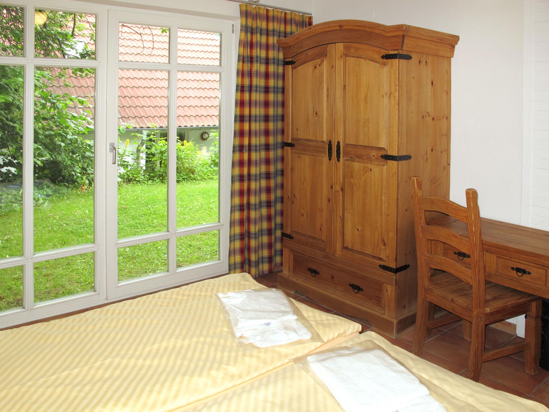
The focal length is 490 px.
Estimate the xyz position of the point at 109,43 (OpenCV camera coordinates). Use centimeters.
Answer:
(-110, -108, 324)

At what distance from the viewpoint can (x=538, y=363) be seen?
2.65 metres

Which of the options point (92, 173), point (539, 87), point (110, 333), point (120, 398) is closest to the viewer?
point (120, 398)

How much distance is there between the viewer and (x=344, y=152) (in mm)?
3189

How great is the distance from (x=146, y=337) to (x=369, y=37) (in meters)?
2.16

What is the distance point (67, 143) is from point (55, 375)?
1.99 m

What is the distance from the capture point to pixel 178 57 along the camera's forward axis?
3.57 meters

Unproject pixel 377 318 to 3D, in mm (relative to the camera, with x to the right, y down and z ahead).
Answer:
(651, 714, 3090)

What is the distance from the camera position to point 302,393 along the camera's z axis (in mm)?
1480

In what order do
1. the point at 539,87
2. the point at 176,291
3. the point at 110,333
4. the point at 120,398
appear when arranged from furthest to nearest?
1. the point at 539,87
2. the point at 176,291
3. the point at 110,333
4. the point at 120,398

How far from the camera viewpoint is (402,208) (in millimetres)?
2971

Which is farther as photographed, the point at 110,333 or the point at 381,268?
the point at 381,268

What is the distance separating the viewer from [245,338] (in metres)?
1.82

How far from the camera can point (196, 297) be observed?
85.0 inches

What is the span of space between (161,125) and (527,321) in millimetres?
2692

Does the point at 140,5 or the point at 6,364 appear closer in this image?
the point at 6,364

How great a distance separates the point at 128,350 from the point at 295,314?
2.15ft

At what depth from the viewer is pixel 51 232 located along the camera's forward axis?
3.21m

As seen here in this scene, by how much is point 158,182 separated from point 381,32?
6.17 ft

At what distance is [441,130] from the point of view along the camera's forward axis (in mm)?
3148

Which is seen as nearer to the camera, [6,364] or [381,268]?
[6,364]

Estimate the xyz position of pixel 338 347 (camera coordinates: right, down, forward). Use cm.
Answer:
(23, 51, 176)

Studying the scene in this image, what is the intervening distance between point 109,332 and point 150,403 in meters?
0.50
